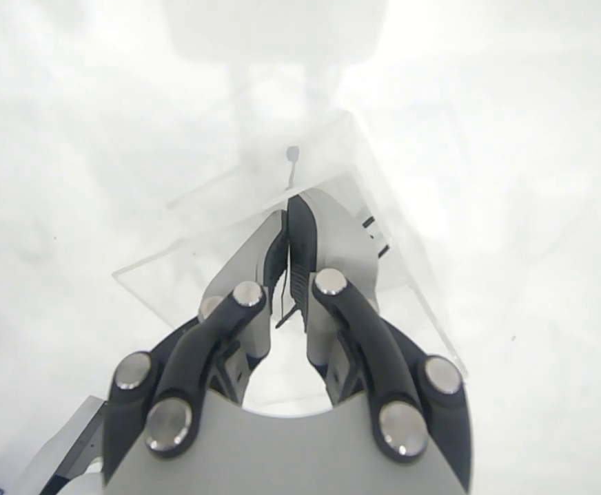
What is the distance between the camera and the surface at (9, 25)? About 9.3 cm.
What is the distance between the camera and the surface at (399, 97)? About 9.5 cm.
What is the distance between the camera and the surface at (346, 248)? About 9.5 cm.
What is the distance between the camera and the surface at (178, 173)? About 12.4 cm.
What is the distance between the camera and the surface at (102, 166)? About 12.7 cm.
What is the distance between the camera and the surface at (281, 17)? About 8.4 cm.
